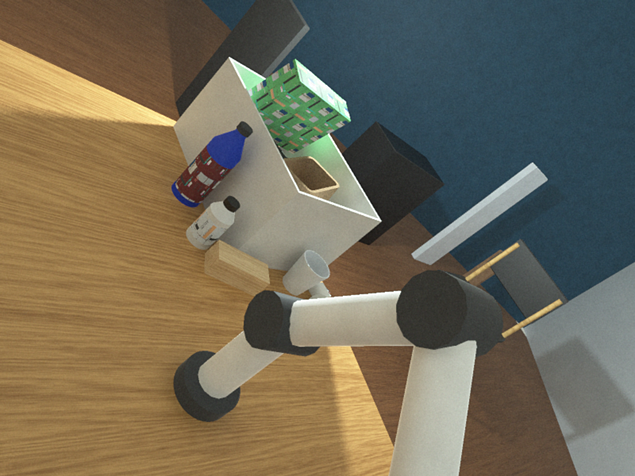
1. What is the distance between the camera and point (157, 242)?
85.1cm
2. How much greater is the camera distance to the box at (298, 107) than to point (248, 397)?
27.5cm
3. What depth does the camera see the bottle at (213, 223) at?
88.9cm
